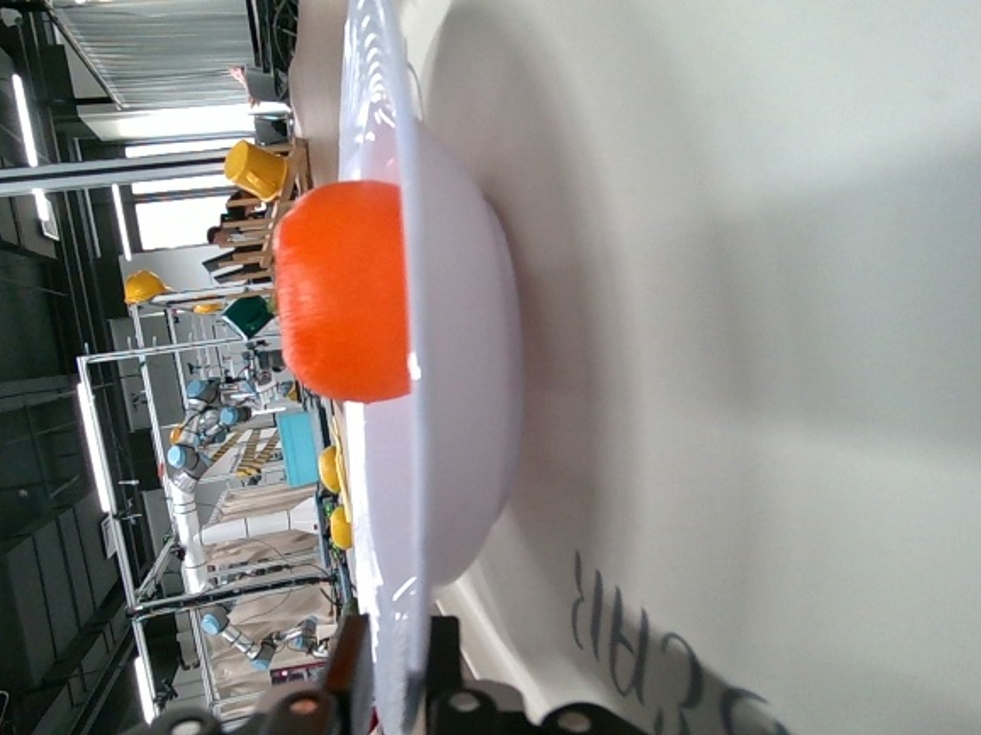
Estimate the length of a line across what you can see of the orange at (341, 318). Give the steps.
True size ≈ 6.8 cm
Edges: (336, 184), (345, 399)
Size in the image = √((345 − 336)² + (399 − 184)²) = 215 px
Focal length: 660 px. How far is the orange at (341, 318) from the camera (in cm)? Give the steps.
Depth = focal length × true size ÷ size in the image = 660 × 6.8 ÷ 215 = 20.9 cm
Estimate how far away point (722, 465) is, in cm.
10.6
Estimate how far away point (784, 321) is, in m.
0.09
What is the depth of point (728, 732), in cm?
11.6
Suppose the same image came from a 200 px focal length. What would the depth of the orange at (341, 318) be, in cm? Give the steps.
Depth = focal length × true size ÷ size in the image = 200 × 6.8 ÷ 215 = 6.3 cm
